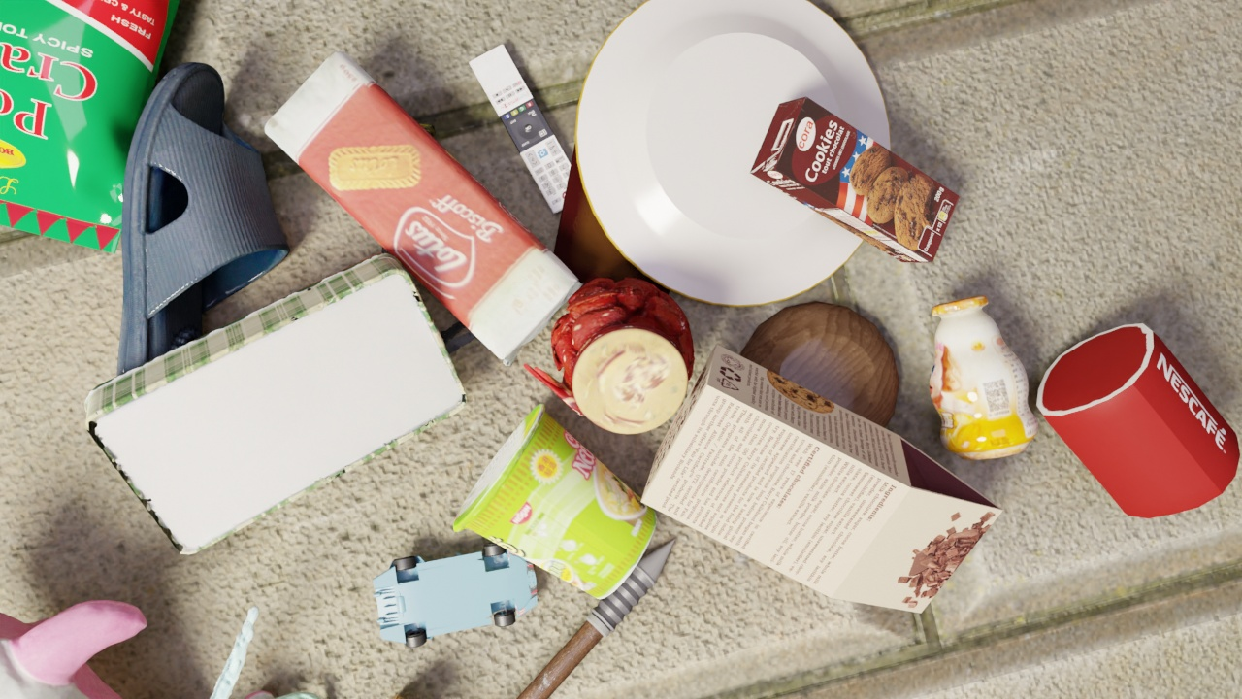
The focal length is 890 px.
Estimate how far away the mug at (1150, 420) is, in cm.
60.1
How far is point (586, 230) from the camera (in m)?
0.615
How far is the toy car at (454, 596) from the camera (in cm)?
61.4
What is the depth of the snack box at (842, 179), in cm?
60.2
